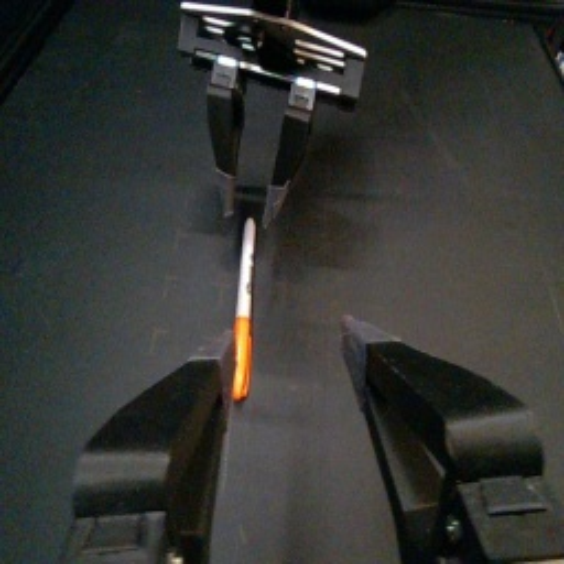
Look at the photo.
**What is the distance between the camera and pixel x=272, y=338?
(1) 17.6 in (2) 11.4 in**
2

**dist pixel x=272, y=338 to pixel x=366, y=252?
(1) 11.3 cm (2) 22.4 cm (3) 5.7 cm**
1

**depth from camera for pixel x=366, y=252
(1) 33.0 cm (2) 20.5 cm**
1

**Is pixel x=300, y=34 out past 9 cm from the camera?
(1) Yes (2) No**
1

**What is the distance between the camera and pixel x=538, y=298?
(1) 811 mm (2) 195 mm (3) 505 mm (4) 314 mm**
4

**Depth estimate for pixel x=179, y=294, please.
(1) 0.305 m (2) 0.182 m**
1

